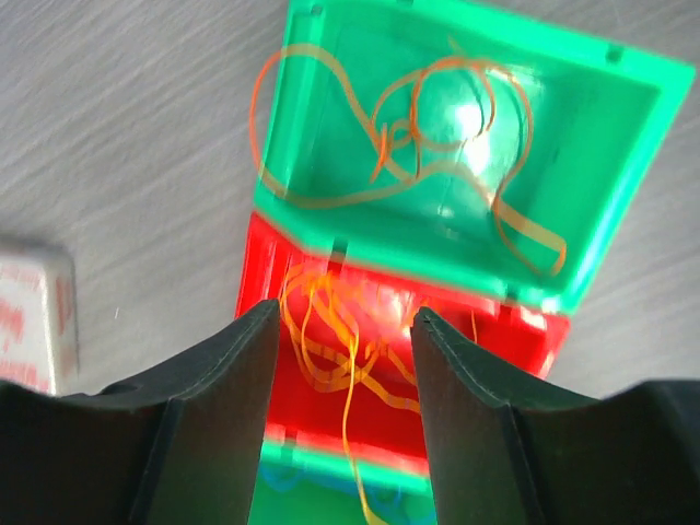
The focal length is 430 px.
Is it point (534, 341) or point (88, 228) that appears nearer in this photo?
point (534, 341)

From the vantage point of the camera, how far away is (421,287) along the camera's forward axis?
0.215 metres

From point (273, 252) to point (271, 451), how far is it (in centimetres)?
11.9

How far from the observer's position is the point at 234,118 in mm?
267

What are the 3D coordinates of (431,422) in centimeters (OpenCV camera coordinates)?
(2.1, 4.3, 11.5)

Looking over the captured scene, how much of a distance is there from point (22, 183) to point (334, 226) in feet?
0.743

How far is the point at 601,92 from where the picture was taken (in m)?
0.209

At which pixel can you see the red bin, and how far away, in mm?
(263,272), 255 mm

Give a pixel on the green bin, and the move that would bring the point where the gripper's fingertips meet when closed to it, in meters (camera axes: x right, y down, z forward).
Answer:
(611, 164), offset (0.123, -0.063, 0.046)

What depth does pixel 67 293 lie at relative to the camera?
11.99 inches

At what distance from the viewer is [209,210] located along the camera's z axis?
11.35 inches

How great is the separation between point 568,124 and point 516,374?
8.12 inches

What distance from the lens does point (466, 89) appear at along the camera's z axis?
0.254m

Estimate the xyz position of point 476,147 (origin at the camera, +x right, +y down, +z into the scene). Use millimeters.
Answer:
(77, -71, 265)

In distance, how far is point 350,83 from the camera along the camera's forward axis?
0.256m

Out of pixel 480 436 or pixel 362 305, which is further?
pixel 362 305

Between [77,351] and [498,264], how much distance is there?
1.037 feet

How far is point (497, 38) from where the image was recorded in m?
0.177

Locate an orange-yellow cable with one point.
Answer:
(352, 346)

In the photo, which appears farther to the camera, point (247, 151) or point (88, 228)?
point (88, 228)

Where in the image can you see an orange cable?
(383, 142)
